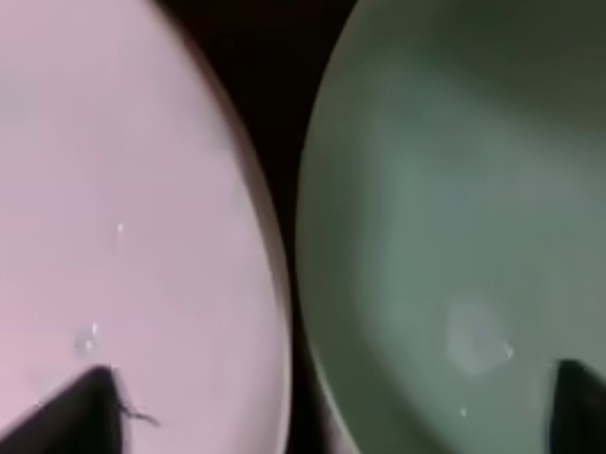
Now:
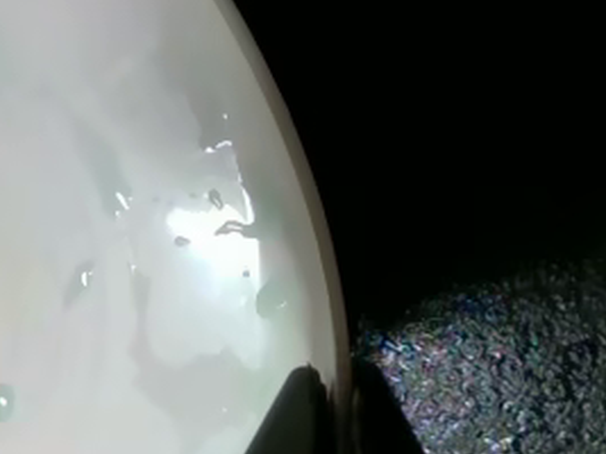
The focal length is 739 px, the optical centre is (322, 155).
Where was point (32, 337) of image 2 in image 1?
out of view
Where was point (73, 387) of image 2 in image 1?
out of view
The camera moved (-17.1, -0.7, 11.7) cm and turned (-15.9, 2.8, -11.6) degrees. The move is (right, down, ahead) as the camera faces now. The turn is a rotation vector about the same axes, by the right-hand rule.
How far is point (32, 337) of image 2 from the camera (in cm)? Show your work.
Same point in image 1: out of view, so can't triangulate
Estimated depth ≈ 12.1 cm
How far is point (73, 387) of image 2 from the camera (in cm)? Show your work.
Same point in image 1: out of view, so can't triangulate
Estimated depth ≈ 12.2 cm
